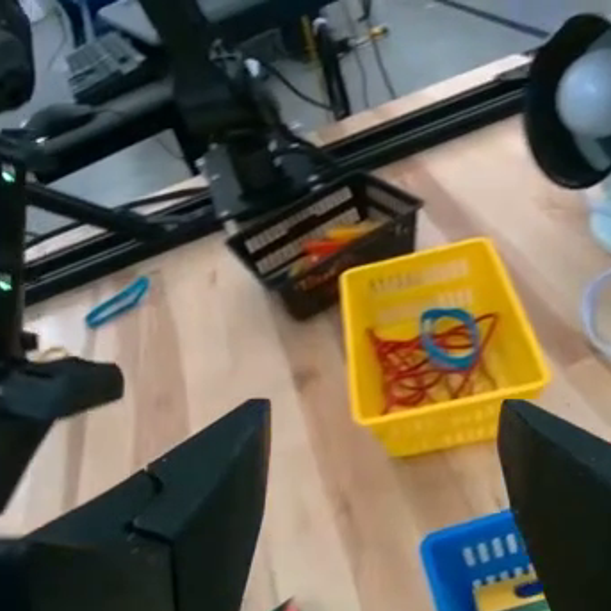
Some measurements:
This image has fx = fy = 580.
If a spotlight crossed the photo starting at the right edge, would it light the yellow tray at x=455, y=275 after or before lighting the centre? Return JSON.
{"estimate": "before"}

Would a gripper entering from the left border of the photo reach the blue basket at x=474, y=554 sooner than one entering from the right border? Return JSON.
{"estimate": "no"}

